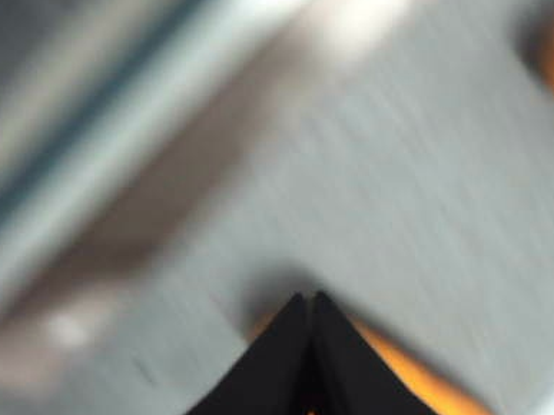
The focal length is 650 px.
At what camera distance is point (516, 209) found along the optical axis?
28.4cm

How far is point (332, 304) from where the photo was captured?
115 mm

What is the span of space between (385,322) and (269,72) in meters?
0.12

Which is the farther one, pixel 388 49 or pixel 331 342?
pixel 388 49

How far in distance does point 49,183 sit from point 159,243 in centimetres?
7.6

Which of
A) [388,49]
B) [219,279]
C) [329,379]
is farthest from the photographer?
[219,279]

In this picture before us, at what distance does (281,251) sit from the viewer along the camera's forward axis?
0.938 ft

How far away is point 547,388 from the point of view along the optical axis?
302mm

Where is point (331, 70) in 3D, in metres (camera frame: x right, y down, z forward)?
(0.023, -0.058, 0.269)

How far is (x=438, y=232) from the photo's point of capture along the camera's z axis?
0.936 ft

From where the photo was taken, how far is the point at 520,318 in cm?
29.4

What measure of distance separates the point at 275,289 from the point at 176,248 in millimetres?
47

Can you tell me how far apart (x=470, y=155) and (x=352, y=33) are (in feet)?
0.24

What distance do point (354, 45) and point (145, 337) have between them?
0.16 metres

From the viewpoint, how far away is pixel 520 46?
0.882 ft

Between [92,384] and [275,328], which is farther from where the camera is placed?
[92,384]

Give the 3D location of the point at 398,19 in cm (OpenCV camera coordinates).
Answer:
(5.1, -7.9, 26.6)

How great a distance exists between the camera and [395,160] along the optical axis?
0.914ft

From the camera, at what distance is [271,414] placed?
0.09 meters

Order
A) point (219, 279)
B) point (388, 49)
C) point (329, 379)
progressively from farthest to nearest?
1. point (219, 279)
2. point (388, 49)
3. point (329, 379)

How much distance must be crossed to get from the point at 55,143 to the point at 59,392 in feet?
0.45

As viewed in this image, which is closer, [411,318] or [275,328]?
[275,328]

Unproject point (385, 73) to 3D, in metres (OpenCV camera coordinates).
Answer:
(0.046, -0.057, 0.271)
